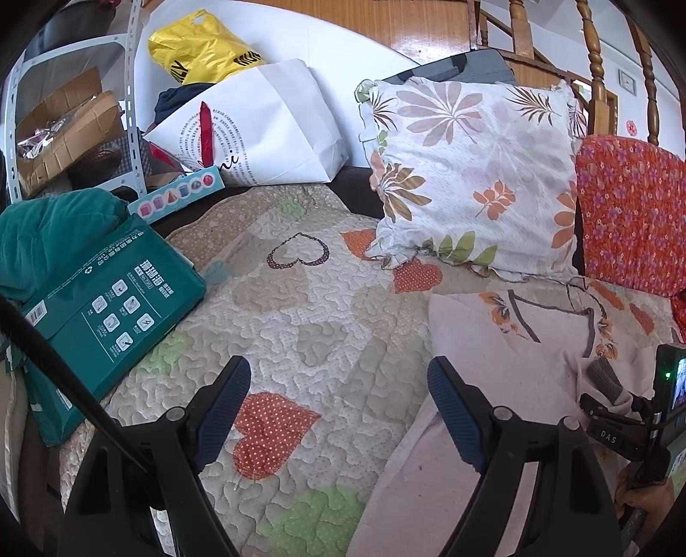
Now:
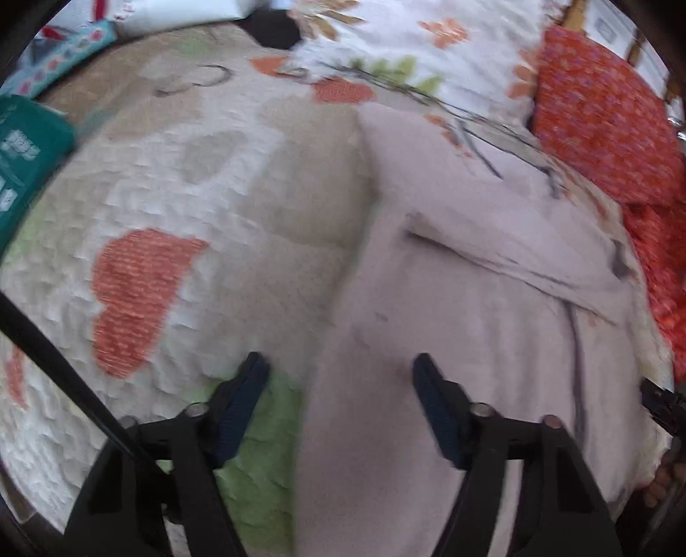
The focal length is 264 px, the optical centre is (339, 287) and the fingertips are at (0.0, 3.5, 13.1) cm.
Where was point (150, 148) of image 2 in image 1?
[271, 324]
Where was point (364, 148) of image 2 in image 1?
[429, 339]
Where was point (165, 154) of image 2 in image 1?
[284, 334]
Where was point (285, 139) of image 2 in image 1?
[372, 336]
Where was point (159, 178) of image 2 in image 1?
[281, 354]
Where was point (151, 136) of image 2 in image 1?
[271, 312]
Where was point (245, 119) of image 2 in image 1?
[342, 309]
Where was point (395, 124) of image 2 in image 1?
[455, 310]
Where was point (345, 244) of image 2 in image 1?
[407, 420]
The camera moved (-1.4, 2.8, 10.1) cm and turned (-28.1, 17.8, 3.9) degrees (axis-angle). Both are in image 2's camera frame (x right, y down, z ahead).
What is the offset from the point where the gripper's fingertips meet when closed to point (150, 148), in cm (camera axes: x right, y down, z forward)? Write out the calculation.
Same point in image 1: (271, 324)
Lens distortion: too large to triangulate
Estimated depth ≈ 15.7 cm
Right of the camera ≈ -16.0 cm
Down from the camera ≈ -11.8 cm
Offset = (right, down, depth) − fingertips = (-16.0, -11.8, 15.7) − (0.0, 3.5, 13.1) = (-16.0, -15.3, 2.6) cm
If I closed now, would that point be between the fingertips? no
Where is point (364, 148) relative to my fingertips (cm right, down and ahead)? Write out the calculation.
Same point in image 1: (429, 339)
Lens distortion: too large to triangulate
Estimated depth ≈ 21.6 cm
Right of the camera ≈ 2.3 cm
Down from the camera ≈ -12.7 cm
Offset = (right, down, depth) − fingertips = (2.3, -12.7, 21.6) − (0.0, 3.5, 13.1) = (2.3, -16.2, 8.5) cm
If I closed now, would that point be between the fingertips? no
